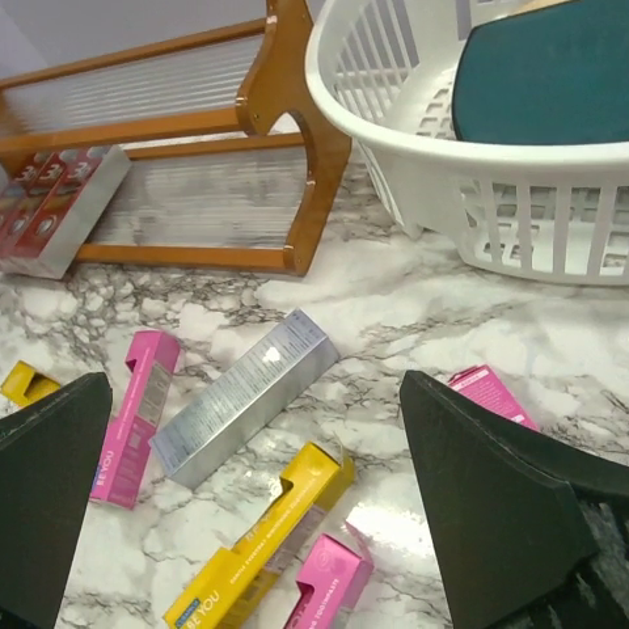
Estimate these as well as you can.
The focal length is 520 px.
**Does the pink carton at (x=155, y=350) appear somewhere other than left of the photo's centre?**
no

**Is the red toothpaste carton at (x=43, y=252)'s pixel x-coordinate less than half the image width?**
yes

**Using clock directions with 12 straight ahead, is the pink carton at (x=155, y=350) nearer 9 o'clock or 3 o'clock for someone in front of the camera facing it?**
3 o'clock

